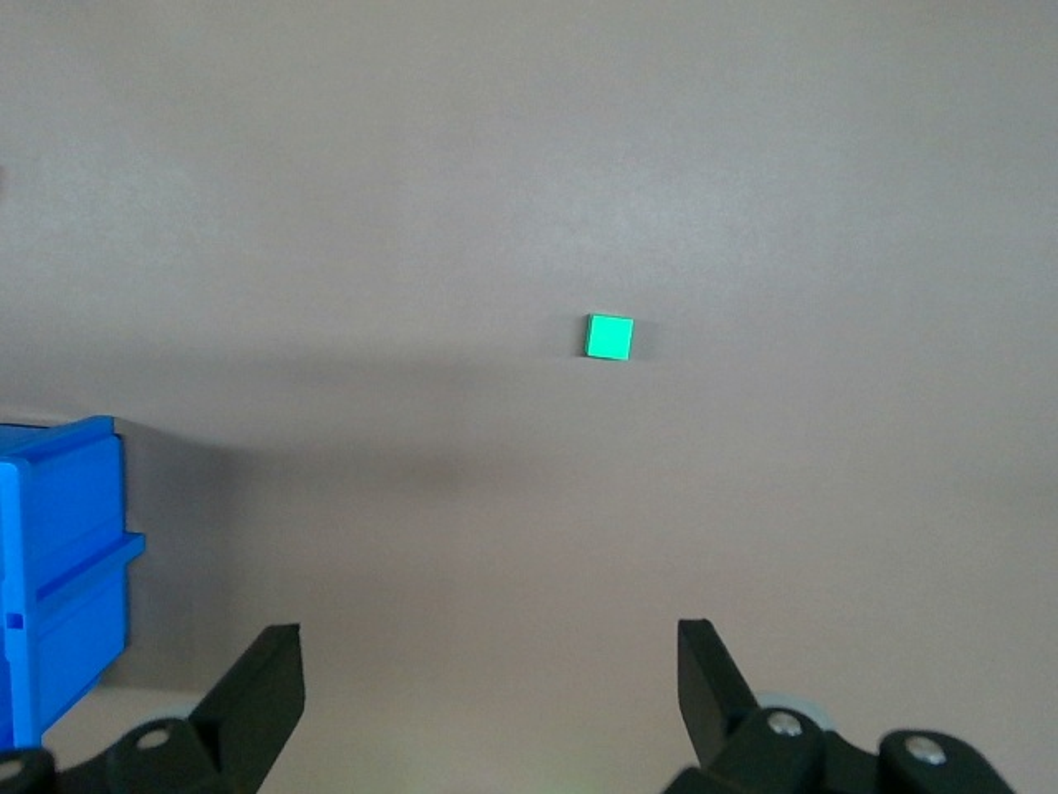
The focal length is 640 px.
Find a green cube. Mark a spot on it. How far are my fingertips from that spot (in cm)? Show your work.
Where the fingertips would meet: at (490, 632), depth ≈ 16.4 cm
Green cube: at (607, 339), depth ≈ 55.6 cm
Ahead = object depth - fingertip depth = 55.6 - 16.4 = 39.2 cm
Right of the fingertips ≈ 7.5 cm
Down from the fingertips ≈ -11.1 cm
Straight-line distance = √(ahead² + right² + down²) = √(39.2² + 7.5² + (-11.1)²) = 41.4 cm
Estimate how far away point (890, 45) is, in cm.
53.3
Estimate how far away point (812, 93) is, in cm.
54.1
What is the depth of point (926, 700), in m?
0.65
